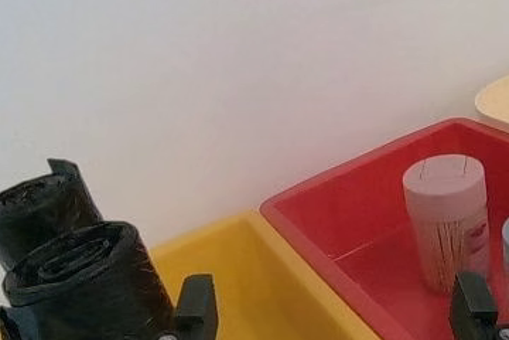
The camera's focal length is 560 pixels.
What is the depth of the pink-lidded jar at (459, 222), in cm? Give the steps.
Actual size ≈ 4.5 cm
Edges: (411, 228), (487, 219)
Size in pixels = √((487 - 411)² + (228 - 219)²) = 77 px
Depth = focal length × actual size / size in pixels = 560 × 4.5 / 77 = 32.7 cm
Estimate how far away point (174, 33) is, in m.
0.386
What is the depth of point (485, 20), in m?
0.511
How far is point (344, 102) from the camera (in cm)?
47.0
